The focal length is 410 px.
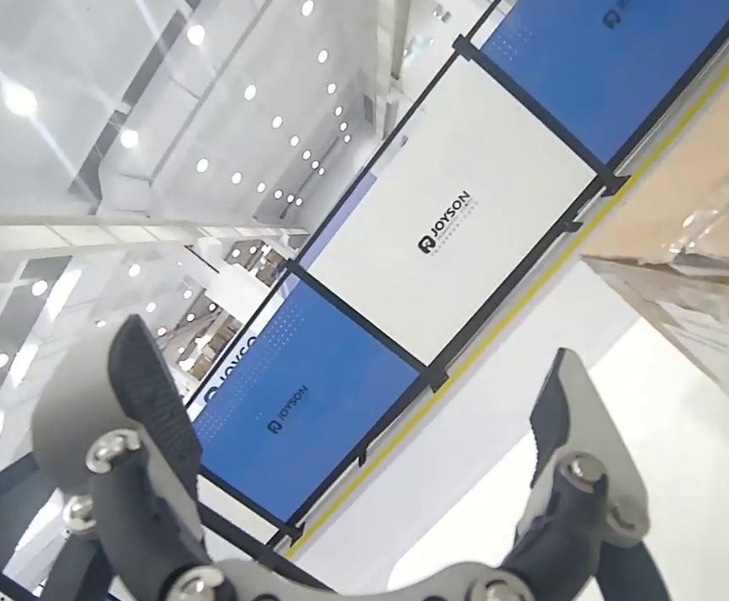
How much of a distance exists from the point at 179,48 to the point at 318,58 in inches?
186.18

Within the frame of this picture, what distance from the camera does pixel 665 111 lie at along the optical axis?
2.184 meters

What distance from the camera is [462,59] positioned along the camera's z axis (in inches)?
84.43

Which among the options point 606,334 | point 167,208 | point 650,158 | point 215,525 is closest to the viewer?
point 215,525

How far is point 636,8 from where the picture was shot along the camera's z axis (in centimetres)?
208.5

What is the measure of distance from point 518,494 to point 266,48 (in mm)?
13407

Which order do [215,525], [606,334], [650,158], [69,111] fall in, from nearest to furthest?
[215,525]
[606,334]
[650,158]
[69,111]

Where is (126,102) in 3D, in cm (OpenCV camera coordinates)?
(-546.4, -455.7, 925.0)

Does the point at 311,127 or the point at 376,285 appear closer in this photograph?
the point at 376,285

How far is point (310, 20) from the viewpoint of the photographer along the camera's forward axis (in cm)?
1183.8

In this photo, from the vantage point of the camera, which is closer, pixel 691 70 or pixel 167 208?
pixel 691 70

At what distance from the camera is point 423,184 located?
2259 millimetres

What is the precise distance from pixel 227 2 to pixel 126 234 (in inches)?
237.80

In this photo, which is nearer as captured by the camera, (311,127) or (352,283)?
(352,283)

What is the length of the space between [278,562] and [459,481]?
3.884ft

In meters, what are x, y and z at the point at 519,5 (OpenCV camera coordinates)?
(0.776, -1.483, 2.095)

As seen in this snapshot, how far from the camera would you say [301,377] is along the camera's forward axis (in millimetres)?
2440

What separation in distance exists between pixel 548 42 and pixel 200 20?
984.3 cm

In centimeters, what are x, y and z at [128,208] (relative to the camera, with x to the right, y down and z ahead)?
(-645.2, -254.1, 1094.1)

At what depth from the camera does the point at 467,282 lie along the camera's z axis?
2361 millimetres

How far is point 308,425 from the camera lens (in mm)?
2498

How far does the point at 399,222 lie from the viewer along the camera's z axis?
229.7cm

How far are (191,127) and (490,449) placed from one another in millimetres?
12315
